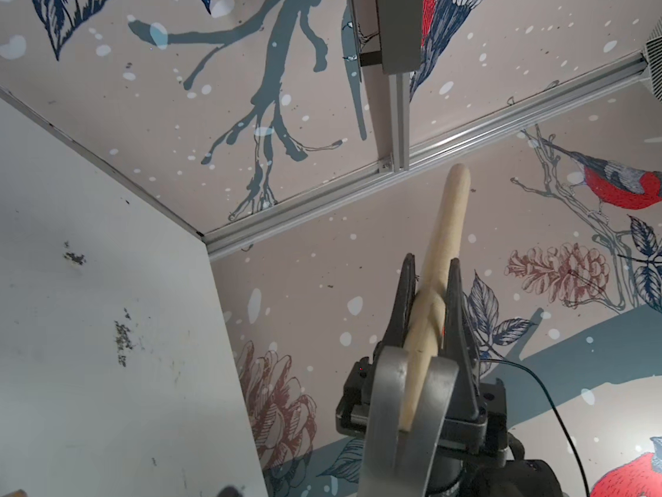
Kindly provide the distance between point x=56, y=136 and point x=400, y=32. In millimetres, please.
416
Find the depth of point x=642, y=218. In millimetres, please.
667
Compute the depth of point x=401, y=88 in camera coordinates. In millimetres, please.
592
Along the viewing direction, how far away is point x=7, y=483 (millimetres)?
273
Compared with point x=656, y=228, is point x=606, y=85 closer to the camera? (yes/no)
no
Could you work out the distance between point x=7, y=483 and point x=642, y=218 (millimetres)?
887
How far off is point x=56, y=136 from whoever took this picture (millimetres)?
508
